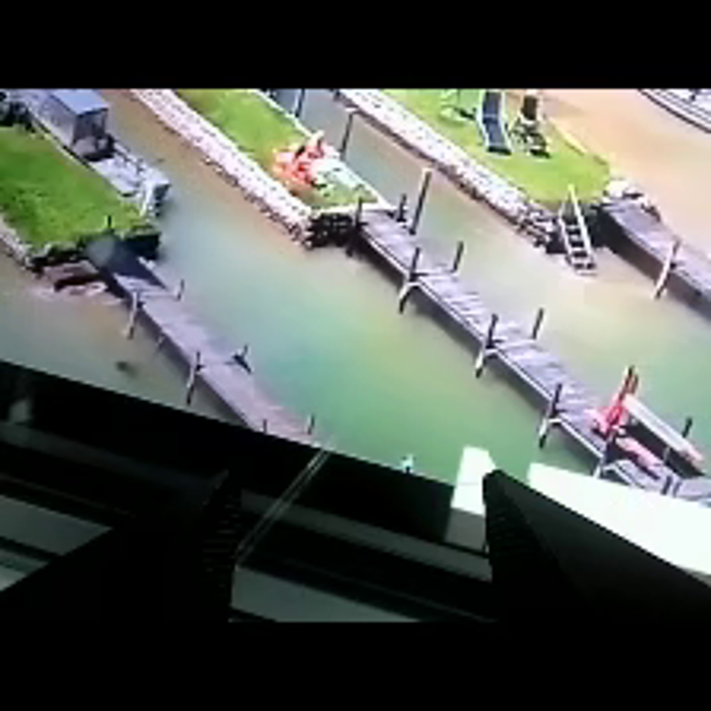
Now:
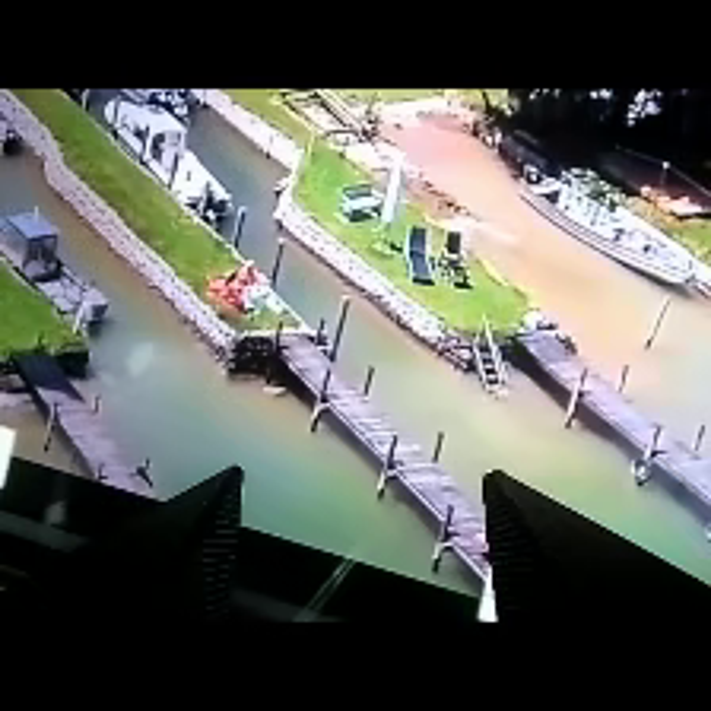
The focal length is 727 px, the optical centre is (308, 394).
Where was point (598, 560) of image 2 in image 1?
on the gripper
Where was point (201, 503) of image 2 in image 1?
on the gripper
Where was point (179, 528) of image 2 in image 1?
on the gripper
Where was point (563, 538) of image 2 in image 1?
on the gripper
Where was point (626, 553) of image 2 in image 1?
on the gripper
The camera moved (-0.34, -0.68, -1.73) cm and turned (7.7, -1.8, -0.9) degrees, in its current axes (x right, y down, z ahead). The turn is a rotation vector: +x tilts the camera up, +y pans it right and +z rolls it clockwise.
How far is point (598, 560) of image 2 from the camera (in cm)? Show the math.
Same point in image 1: it moves with the camera, so can't triangulate
Depth by eye ≈ 12.5 cm
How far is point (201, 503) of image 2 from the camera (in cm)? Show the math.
Same point in image 1: it moves with the camera, so can't triangulate
Depth by eye ≈ 15.1 cm
